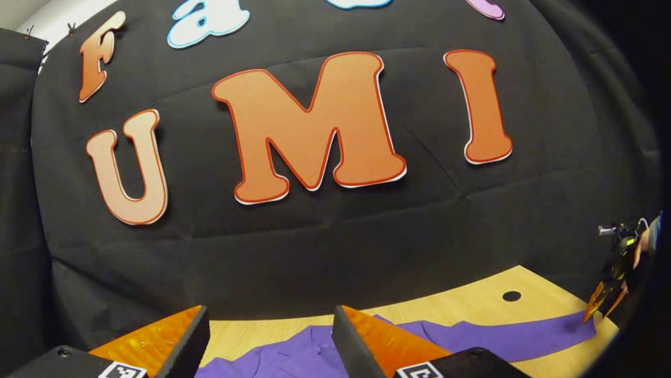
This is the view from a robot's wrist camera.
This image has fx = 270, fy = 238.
distance camera to point (190, 50): 20.0 inches
farther of point (252, 107) and point (434, 227): point (434, 227)
estimated depth of point (304, 207): 23.1 inches
more distant: point (108, 223) or point (318, 356): point (108, 223)
point (342, 93) z distance from camera: 20.9 inches
